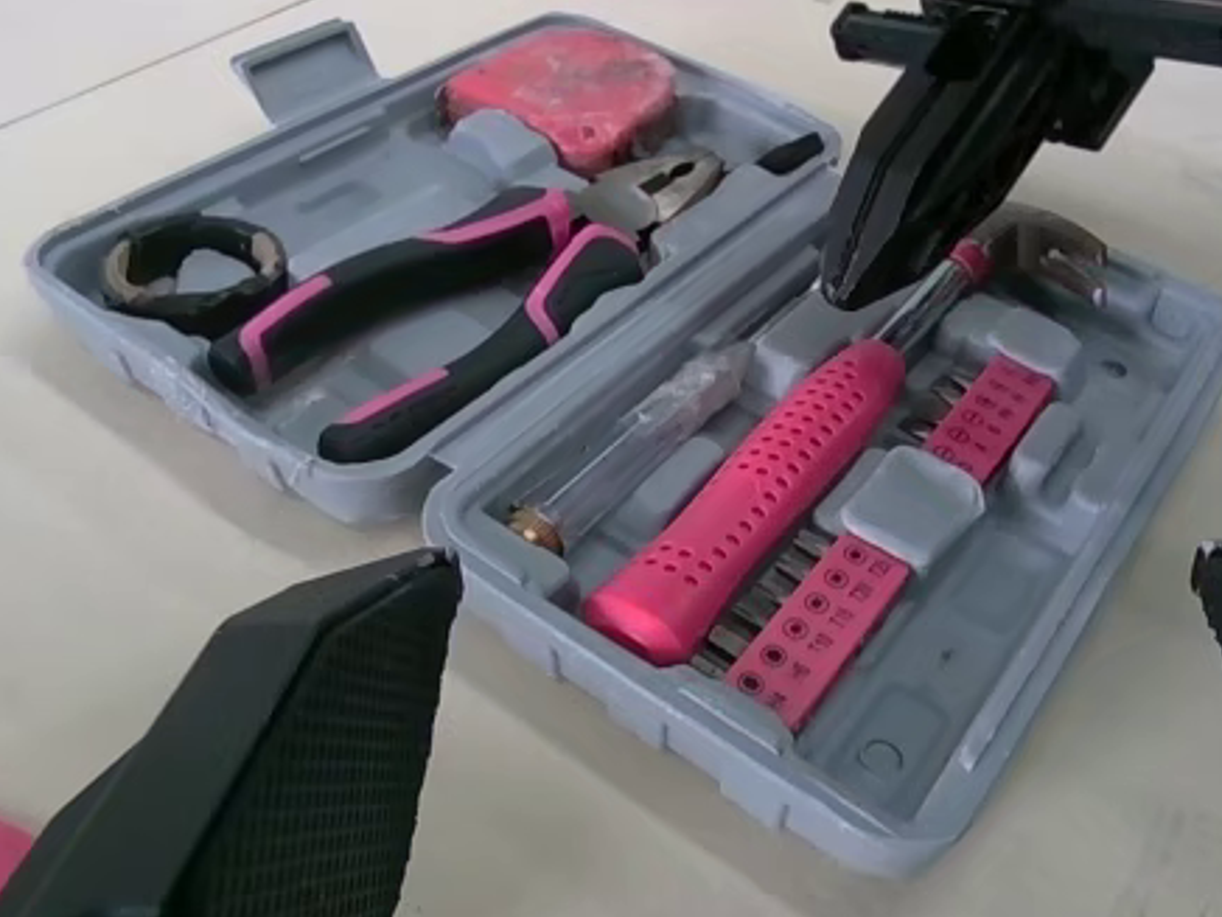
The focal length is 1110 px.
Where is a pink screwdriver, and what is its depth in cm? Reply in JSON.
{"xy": [676, 587], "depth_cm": 20.8}
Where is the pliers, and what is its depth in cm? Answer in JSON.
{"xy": [584, 239], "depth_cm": 28.3}
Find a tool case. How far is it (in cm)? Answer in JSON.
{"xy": [901, 755], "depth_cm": 20.2}
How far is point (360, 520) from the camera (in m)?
0.23
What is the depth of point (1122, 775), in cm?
21.5
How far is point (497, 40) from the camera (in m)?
0.35
